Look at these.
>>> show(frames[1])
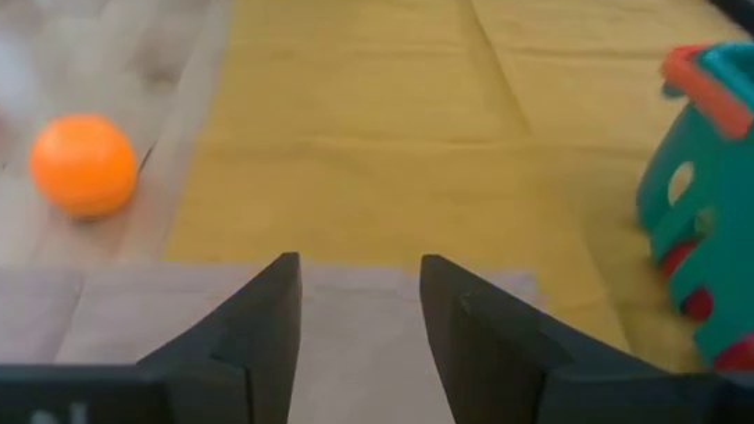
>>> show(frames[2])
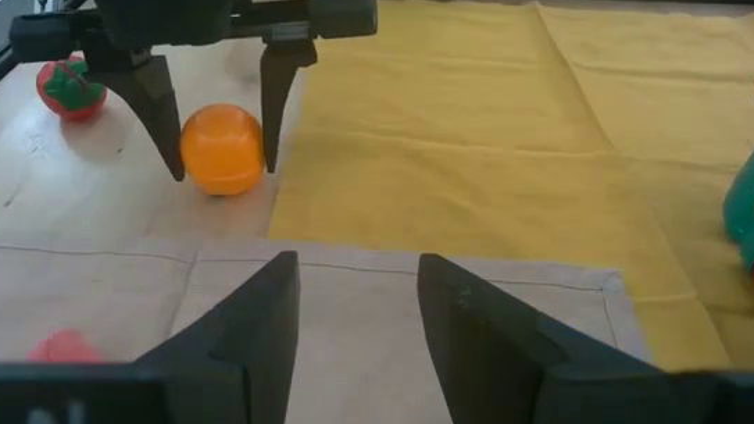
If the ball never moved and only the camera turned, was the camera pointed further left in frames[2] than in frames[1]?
yes
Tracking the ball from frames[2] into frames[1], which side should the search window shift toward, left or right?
left
